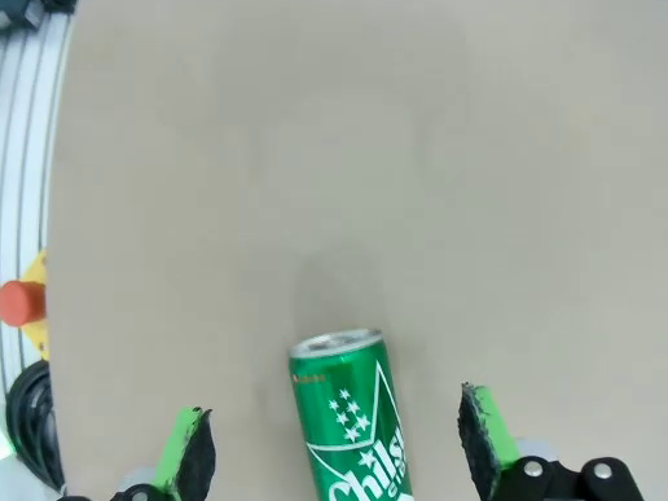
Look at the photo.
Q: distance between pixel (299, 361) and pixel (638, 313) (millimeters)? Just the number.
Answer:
222
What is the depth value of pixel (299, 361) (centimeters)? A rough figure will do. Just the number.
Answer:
22
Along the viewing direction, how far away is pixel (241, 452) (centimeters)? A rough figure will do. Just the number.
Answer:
26
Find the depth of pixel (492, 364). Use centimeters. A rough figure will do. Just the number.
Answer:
26
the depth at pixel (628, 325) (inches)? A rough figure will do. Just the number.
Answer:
10
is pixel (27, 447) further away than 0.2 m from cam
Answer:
yes
